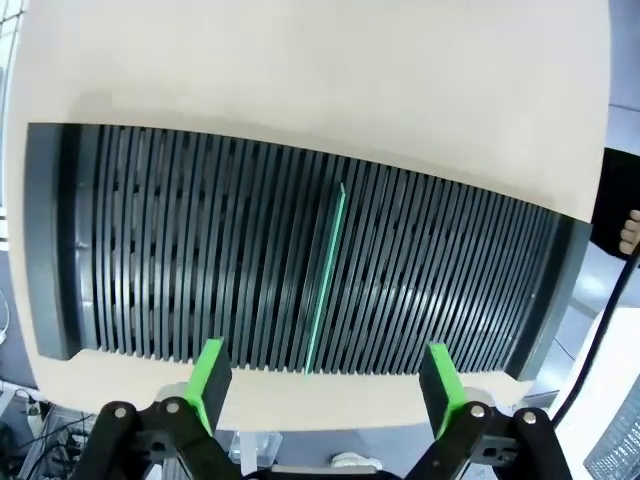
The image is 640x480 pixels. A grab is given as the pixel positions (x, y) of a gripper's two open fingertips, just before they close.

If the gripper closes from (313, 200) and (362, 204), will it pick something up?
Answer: No

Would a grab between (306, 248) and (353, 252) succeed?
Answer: Yes

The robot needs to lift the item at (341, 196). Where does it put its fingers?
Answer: [[301, 253], [357, 253]]

